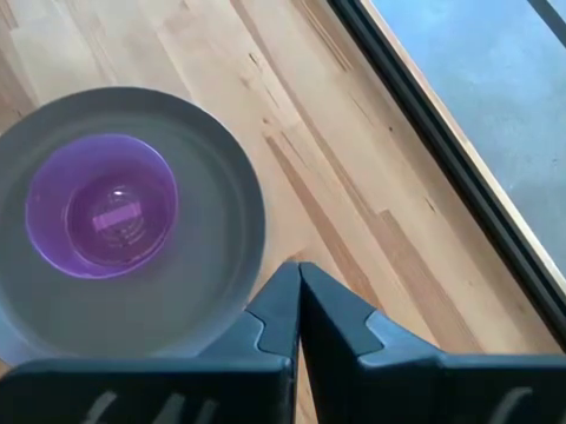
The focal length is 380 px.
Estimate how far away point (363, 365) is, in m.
0.06
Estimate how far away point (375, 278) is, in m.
0.35
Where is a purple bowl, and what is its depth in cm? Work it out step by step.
Location: (101, 196)
Opposite edges: (26, 206), (177, 206)
Span in the image = 177 - 26 = 151 px
Actual span ~ 13.1 cm
Distance from the camera = focal length * actual span / span in the image = 380 * 13.1 / 151 = 33.0 cm
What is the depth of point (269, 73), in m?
0.40
